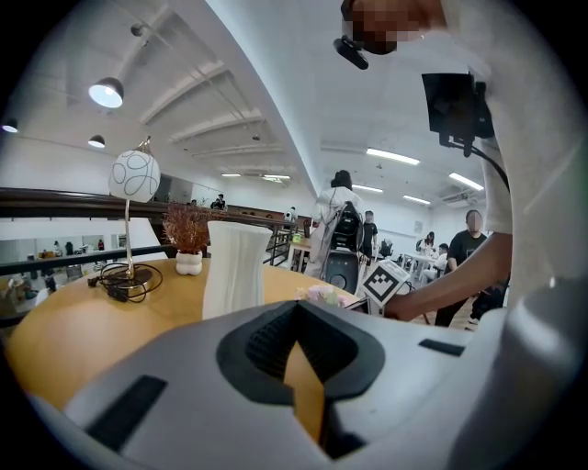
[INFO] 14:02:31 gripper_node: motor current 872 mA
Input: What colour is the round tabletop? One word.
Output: Yellow
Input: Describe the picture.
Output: A fisheye view past a gripper shows a round table with a lamp, a white vase and a small potted plant, with people in a large bright room behind it.
Input: Is the surface at 377,285 further back in the scene than the vase located at 234,267?
Output: yes
Input: does the camera sit more than 0.9m from the surface at 246,218
Output: yes
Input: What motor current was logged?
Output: 872 mA
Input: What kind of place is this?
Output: A large indoor workspace
